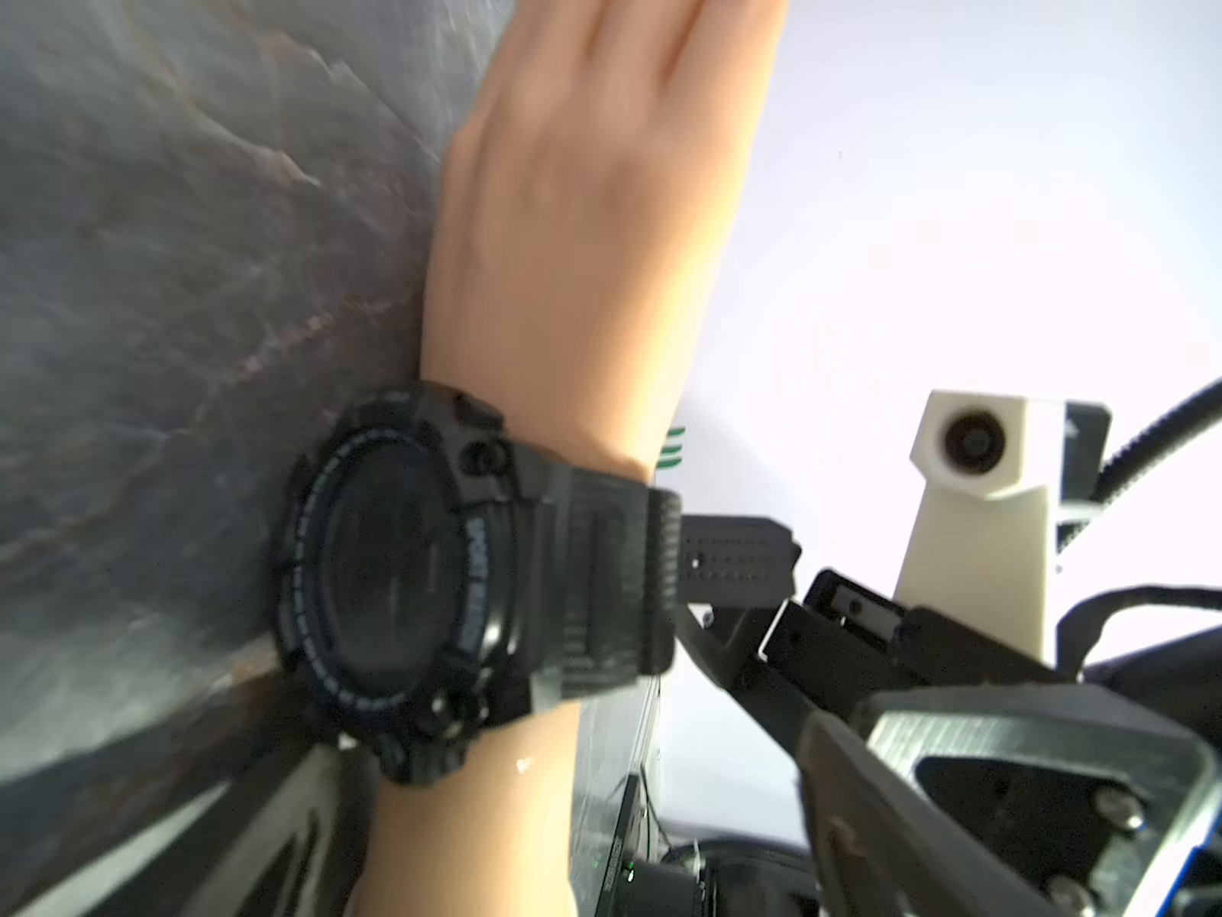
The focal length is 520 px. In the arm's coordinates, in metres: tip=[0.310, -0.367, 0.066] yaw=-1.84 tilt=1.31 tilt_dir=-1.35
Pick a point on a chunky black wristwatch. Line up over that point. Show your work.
Chunky black wristwatch: at (481, 571)
Spot straight below the gripper: (551, 742)
Error right in the picture: about -0.029 m
Error up in the picture: about 0.036 m
Picture right, in the arm's axes = (cos(yaw), sin(yaw)) = (cos(-1.84), sin(-1.84)) = (-0.266, -0.964)
Picture up, in the arm's axes = (-sin(yaw), cos(yaw)) = (0.964, -0.266)
Move = error right * picture right + error up * picture up = -0.029 * (-0.266, -0.964) + 0.036 * (0.964, -0.266) = (0.042, 0.018) m
Goal = tip + move = (0.310, -0.367) + (0.042, 0.018) = (0.352, -0.349) m
Distance to move = sqrt(0.042^2 + 0.018^2) = 0.046 m
Lined up before the move (within 0.02 m)? 0.046 >= 0.02, so no
